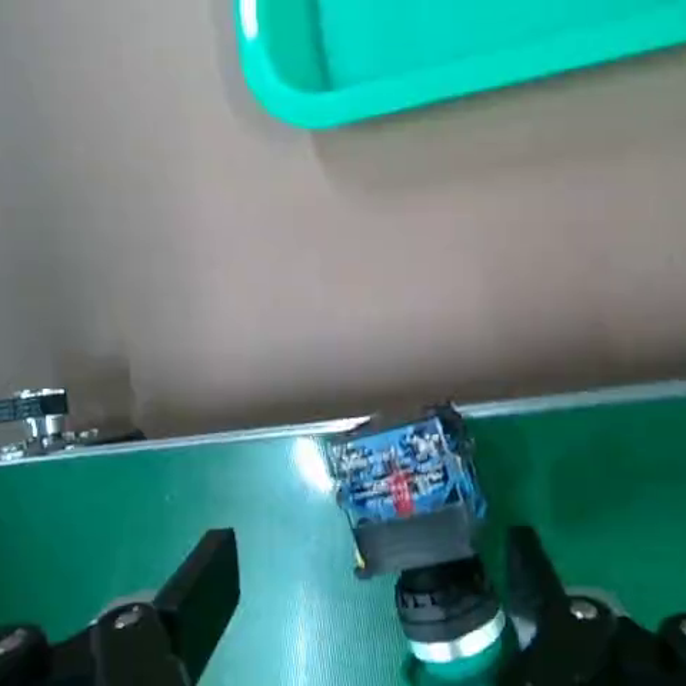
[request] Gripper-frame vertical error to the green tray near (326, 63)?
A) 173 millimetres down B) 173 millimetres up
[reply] B)
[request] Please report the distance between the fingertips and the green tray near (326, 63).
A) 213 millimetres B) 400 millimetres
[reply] A)
